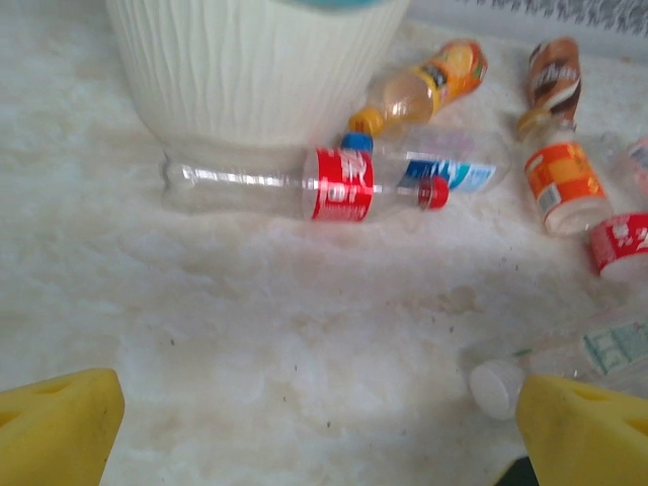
the orange-labelled bottle at x=559, y=182 less than 70 cm from the end effector fingertips
A. Yes
B. No
=> A
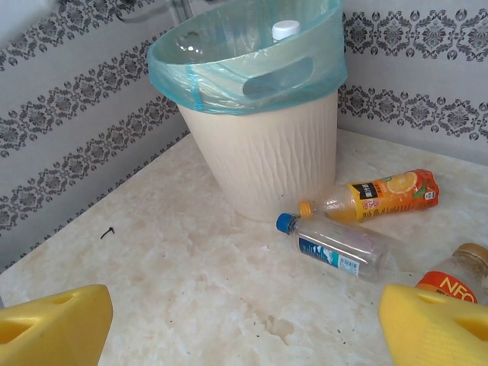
the brown-capped bottle at x=456, y=278 less than 19 cm from the end effector fingertips
A. Yes
B. No
=> B
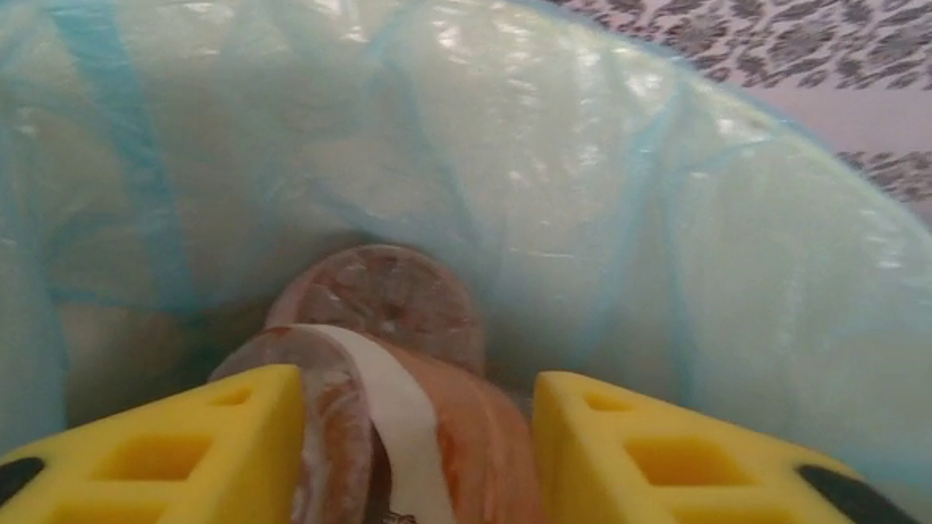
the brown plastic bottle at x=394, y=309 less than 3.2 cm from the end effector fingertips
A. Yes
B. No
=> B
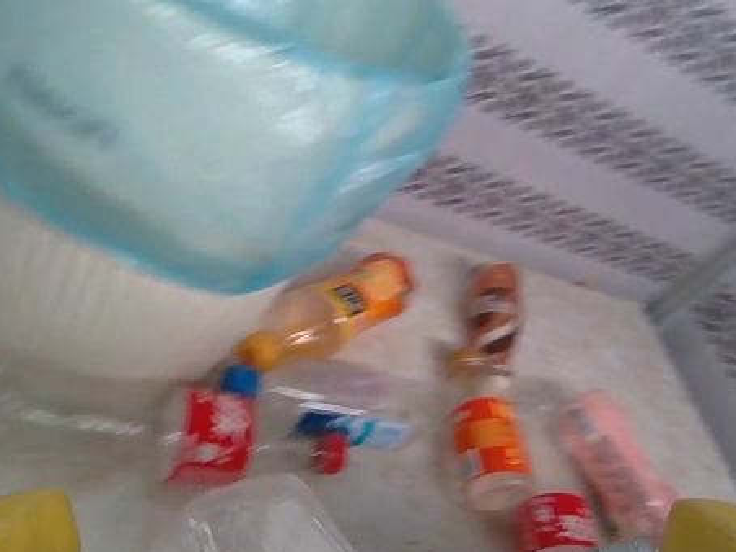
the teal bag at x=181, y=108 less than 9.6 cm from the end effector fingertips
A. Yes
B. No
=> B
